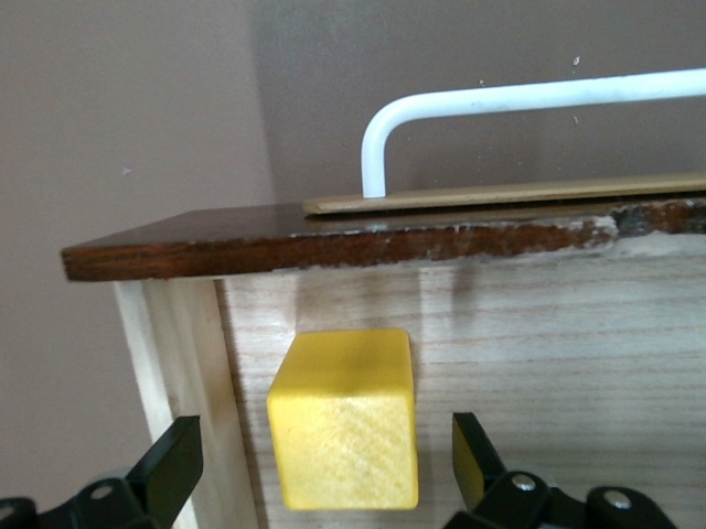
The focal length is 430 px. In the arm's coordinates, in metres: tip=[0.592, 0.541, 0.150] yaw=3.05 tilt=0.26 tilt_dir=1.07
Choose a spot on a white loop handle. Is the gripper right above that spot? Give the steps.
White loop handle: pixel (687, 83)
Spot straight below the gripper: (327, 421)
Offset right in the picture: about 0.120 m
Offset up in the picture: about 0.119 m
Picture right, in the arm's axes = (cos(yaw), sin(yaw)) = (cos(3.05), sin(3.05)) = (-0.996, 0.091)
Picture up, in the arm's axes = (-sin(yaw), cos(yaw)) = (-0.091, -0.996)
Move = offset right * picture right + offset up * picture up = 0.120 * (-0.996, 0.091) + 0.119 * (-0.091, -0.996) = (-0.130, -0.108) m
Goal = tip + move = (0.592, 0.541) + (-0.130, -0.108) = (0.462, 0.433) m
Distance to move = sqrt((-0.130)^2 + (-0.108)^2) = 0.169 m
Lined up (within 0.02 m)? 0.169 >= 0.02, so no
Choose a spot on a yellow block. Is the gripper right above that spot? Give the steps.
Yellow block: pixel (342, 391)
Spot straight below the gripper: (327, 421)
Offset right in the picture: about 0.007 m
Offset up in the picture: about 0.023 m
Picture right, in the arm's axes = (cos(yaw), sin(yaw)) = (cos(3.05), sin(3.05)) = (-0.996, 0.091)
Picture up, in the arm's axes = (-sin(yaw), cos(yaw)) = (-0.091, -0.996)
Move = offset right * picture right + offset up * picture up = 0.007 * (-0.996, 0.091) + 0.023 * (-0.091, -0.996) = (-0.009, -0.022) m
Goal = tip + move = (0.592, 0.541) + (-0.009, -0.022) = (0.583, 0.519) m
Distance to move = sqrt((-0.009)^2 + (-0.022)^2) = 0.024 m
Lined up (within 0.02 m)? 0.024 >= 0.02, so no
